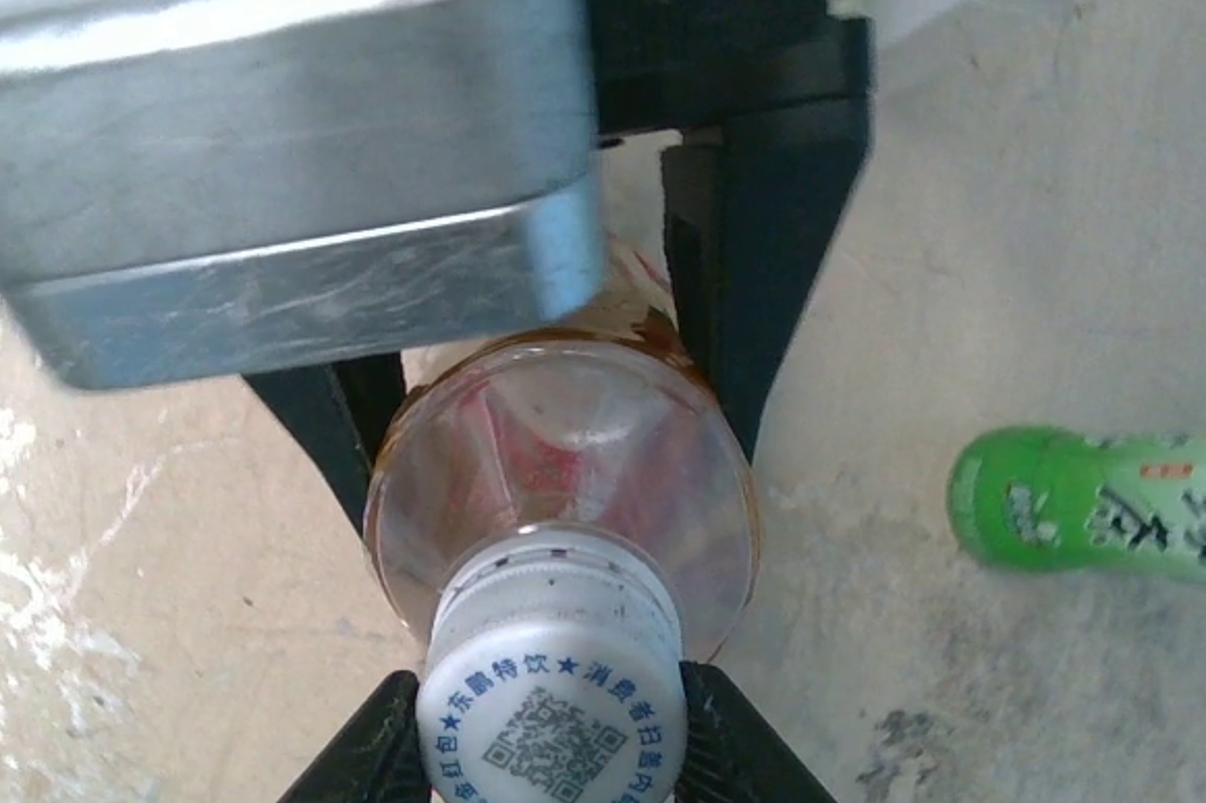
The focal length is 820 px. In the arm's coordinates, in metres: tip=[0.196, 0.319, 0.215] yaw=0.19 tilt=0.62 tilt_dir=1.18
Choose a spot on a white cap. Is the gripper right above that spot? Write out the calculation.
White cap: pixel (549, 739)
Going straight down, the gripper lands at: (554, 710)
Error right in the picture ≈ -0.005 m
Error up in the picture ≈ 0.001 m
Picture right, in the arm's axes = (cos(yaw), sin(yaw)) = (cos(0.19), sin(0.19)) = (0.982, 0.189)
Picture up, in the arm's axes = (-sin(yaw), cos(yaw)) = (-0.189, 0.982)
Move = error right * picture right + error up * picture up = -0.005 * (0.982, 0.189) + 0.001 * (-0.189, 0.982) = (-0.005, 0.000) m
Goal = tip + move = (0.196, 0.319) + (-0.005, 0.000) = (0.191, 0.319) m
Length of the move = sqrt((-0.005)^2 + 0.000^2) = 0.005 m
Lined up (within 0.02 m)? 0.005 < 0.02, so yes
